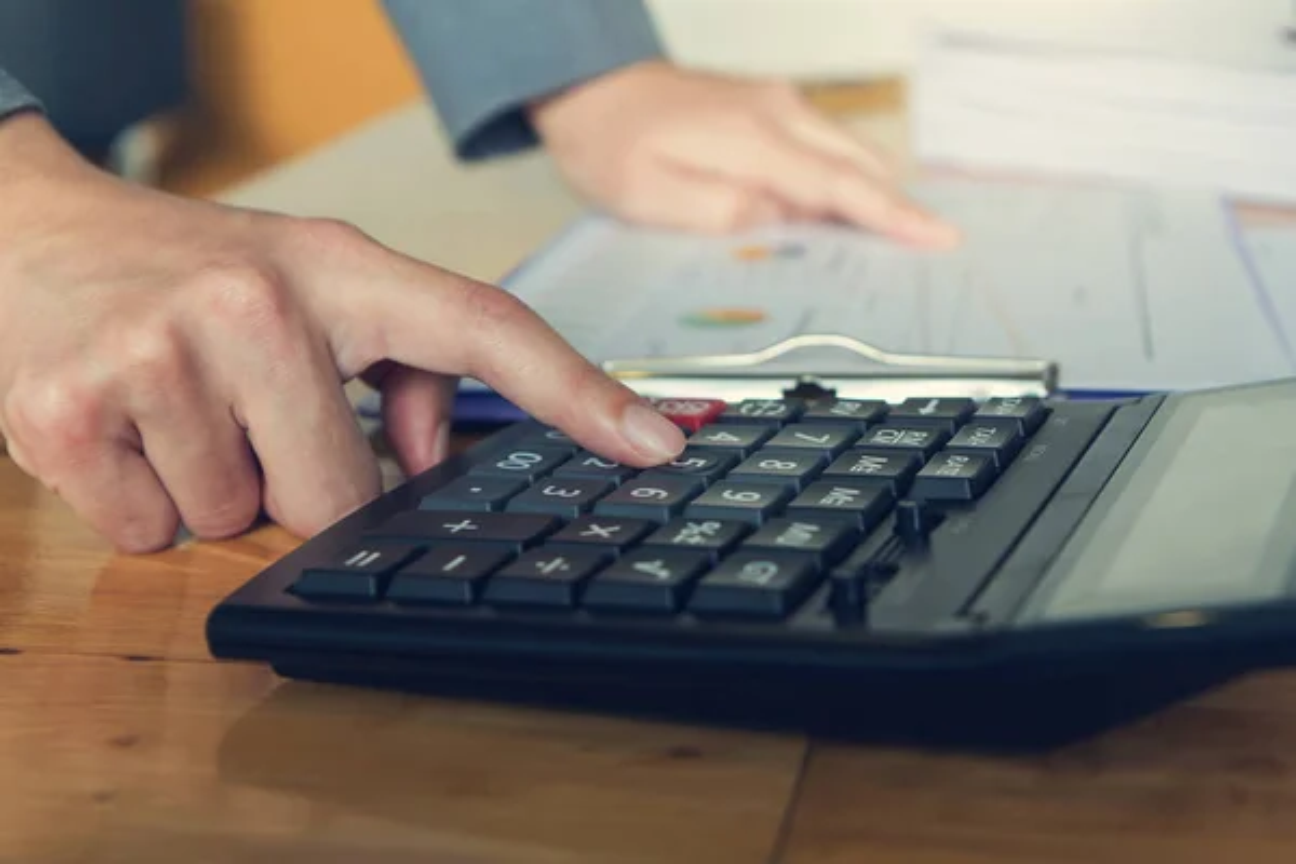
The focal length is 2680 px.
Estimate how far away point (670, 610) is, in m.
0.420
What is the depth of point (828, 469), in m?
0.474
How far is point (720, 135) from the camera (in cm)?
78.6
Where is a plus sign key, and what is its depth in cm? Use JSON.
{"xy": [467, 528], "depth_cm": 45.7}
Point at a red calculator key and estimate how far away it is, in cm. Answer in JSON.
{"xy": [690, 411], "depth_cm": 51.8}
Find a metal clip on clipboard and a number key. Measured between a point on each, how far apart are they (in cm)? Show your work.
Metal clip on clipboard: pixel (841, 385), depth ≈ 55.3 cm
Number key: pixel (651, 497), depth ≈ 46.3 cm
Offset in the image plane ≈ 4.5 cm
Depth offset = 55.3 − 46.3 = 9.0 cm
Straight-line distance = √(offset in the image plane² + depth offset²) = √(4.5² + 9.0²) = 10.1 cm
